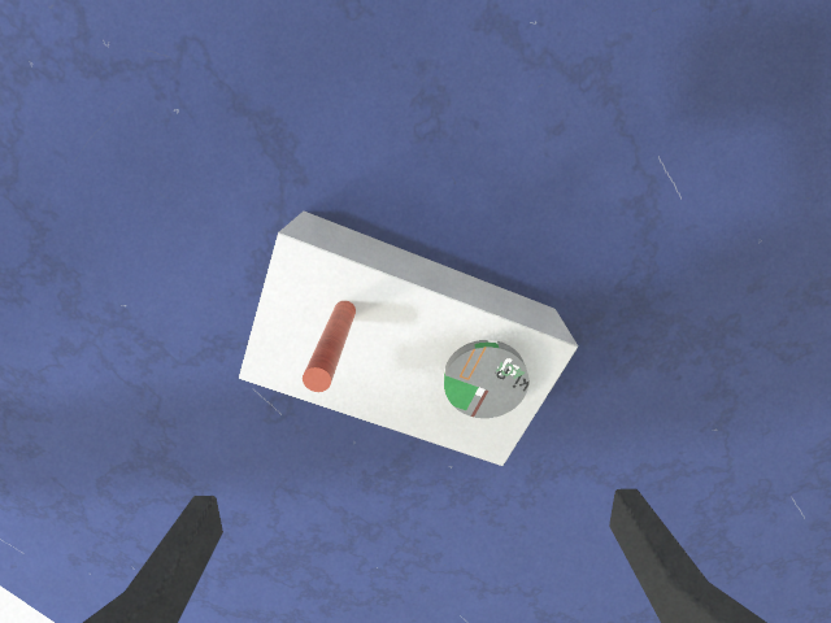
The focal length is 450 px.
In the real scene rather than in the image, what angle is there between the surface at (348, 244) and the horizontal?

about 90 deg

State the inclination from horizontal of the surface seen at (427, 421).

about 0 deg

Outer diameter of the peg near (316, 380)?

about 1 cm

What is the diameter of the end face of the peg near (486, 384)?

about 4 cm

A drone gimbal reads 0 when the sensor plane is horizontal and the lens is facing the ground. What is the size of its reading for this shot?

about 25 deg

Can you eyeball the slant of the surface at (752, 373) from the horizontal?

about 0 deg

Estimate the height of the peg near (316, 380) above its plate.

about 5 cm

